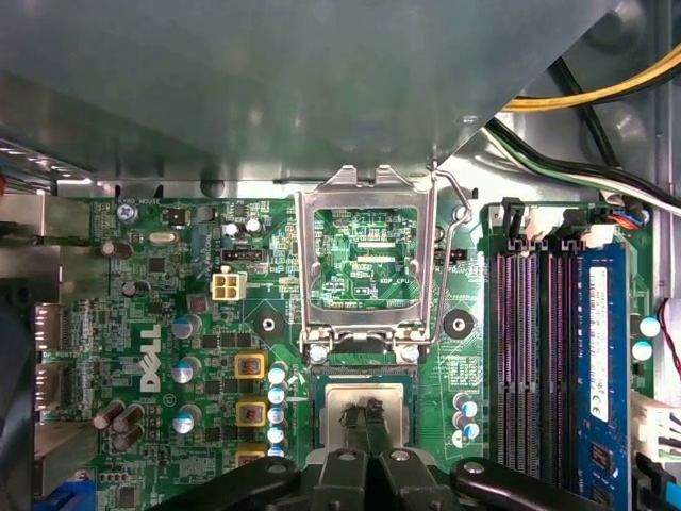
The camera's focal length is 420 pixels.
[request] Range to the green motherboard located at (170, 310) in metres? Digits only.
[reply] 0.166
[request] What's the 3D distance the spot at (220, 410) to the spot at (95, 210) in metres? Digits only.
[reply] 0.093
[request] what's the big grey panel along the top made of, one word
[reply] Metal
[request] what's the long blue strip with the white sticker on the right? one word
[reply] RAM
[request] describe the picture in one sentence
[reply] A black gripper is over the CPU on a green Dell motherboard inside a computer case, with the socket cover flipped open and a blue memory stick on the right.
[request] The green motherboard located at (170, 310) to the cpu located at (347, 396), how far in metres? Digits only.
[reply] 0.077
